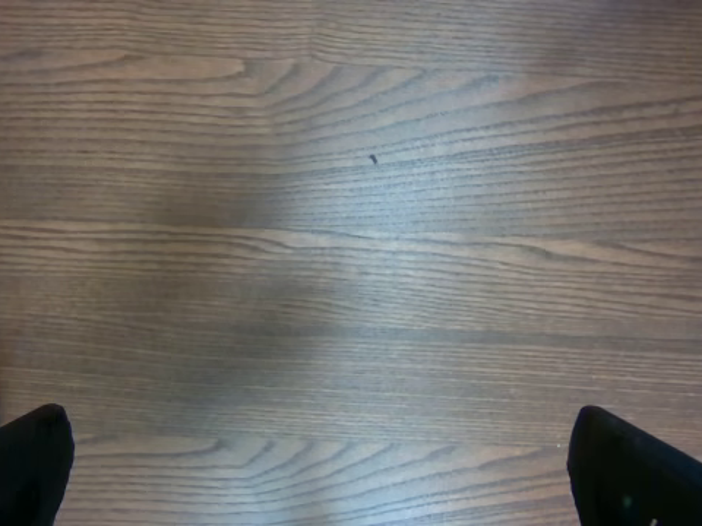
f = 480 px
Prompt: How far does the camera sit from the point at (677, 303)?
1: 0.180 m 2: 0.384 m
Response: 2

Prompt: The point at (325, 130) to the point at (677, 303), how far?
1: 0.301 m 2: 0.435 m
Response: 1

Prompt: Distance between the point at (433, 501) and the point at (97, 190) please
1: 0.350 m 2: 0.197 m
Response: 1

Prompt: What distance separates the point at (21, 53) from the point at (205, 472)?
1: 0.165 m 2: 0.339 m
Response: 2

Prompt: From where this photo was taken, how far away is the point at (97, 190)?
1: 0.513 m 2: 0.334 m
Response: 2

Prompt: Can you tell how far the point at (205, 472) is from the camera?
1: 0.357 m 2: 0.166 m
Response: 1

Prompt: How far is the point at (433, 501) from where the picture was taken?
1: 0.376 m 2: 0.729 m
Response: 1

